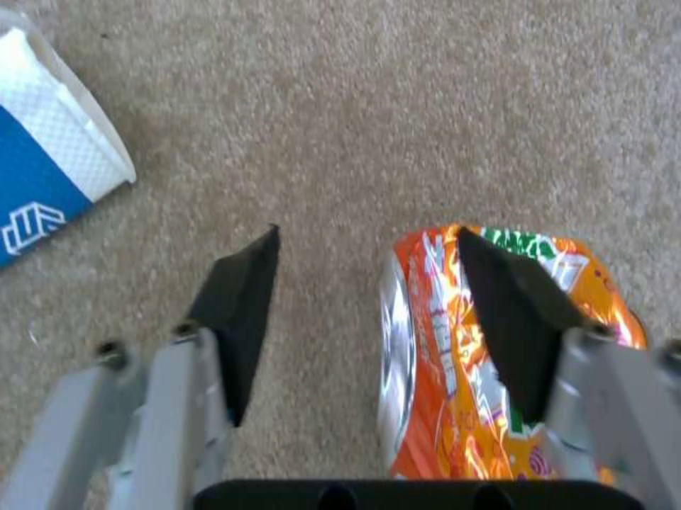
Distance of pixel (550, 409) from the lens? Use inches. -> 3.3 inches.
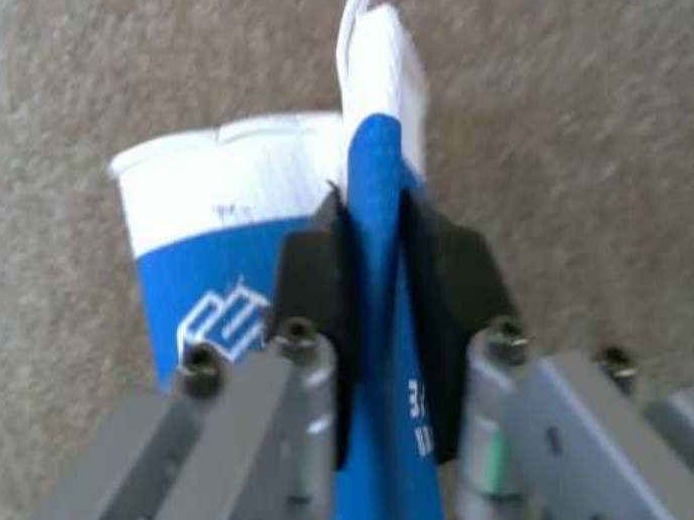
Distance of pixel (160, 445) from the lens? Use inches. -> 2.7 inches.
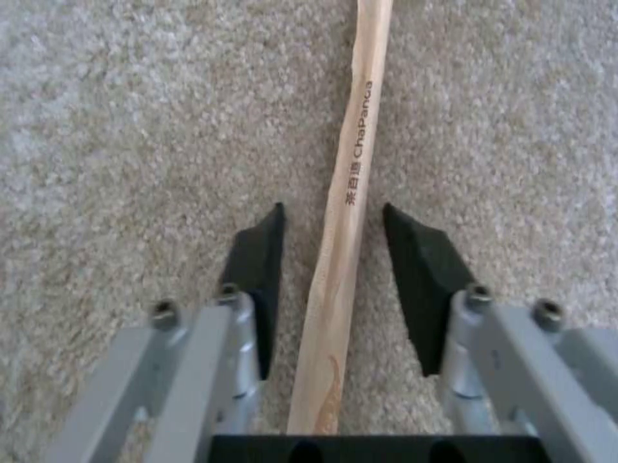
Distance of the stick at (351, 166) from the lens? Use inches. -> 5.0 inches.
